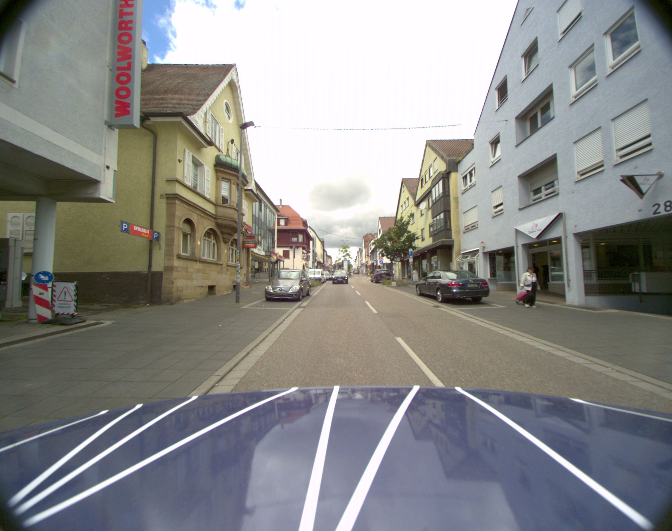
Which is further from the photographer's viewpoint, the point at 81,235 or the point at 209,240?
the point at 209,240

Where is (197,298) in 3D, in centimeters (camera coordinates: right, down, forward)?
(-666, 146, 1121)

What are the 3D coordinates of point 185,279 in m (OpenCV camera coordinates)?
(-6.75, 0.49, 10.47)

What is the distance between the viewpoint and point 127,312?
8662mm

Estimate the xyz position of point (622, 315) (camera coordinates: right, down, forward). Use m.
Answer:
(9.08, 1.49, 7.52)

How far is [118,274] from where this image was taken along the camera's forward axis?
9.58m

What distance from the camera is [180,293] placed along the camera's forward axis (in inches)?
396

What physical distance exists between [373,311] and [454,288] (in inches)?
141

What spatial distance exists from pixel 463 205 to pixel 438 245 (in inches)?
135

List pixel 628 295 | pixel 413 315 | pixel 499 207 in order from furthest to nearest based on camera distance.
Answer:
pixel 499 207
pixel 628 295
pixel 413 315

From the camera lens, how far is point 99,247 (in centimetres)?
962

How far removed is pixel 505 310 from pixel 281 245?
3993 centimetres

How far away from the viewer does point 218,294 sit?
1328 cm

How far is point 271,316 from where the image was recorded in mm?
8438

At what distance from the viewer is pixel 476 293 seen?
9530 mm

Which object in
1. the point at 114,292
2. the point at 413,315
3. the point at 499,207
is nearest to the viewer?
the point at 413,315

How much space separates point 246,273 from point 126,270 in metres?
8.65

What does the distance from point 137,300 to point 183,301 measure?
158cm

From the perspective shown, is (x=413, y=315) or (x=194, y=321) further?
(x=413, y=315)

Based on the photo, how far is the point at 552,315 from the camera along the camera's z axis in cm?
789

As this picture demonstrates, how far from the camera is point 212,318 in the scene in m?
8.12

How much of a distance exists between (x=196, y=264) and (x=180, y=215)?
93.1 inches
